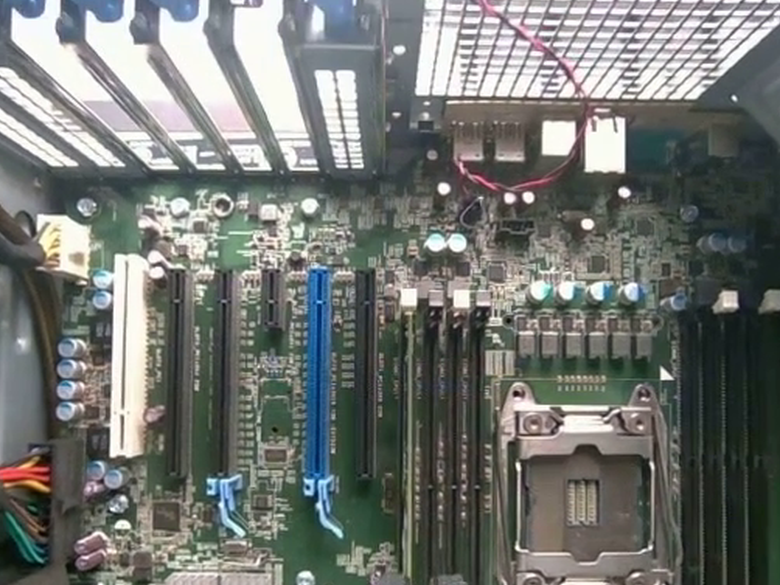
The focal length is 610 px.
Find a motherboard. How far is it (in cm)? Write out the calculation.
Location: (337, 387)
Edge pixels: (88, 438), (753, 426)
Size in the image = sqrt((753 - 88)^2 + (438 - 426)^2) = 665 px
Physical size: about 29.4 cm
Depth = focal length * physical size / size in the image = 610 * 29.4 / 665 = 27.0 cm
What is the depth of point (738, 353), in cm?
27.0
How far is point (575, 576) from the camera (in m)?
0.263
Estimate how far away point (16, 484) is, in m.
0.230
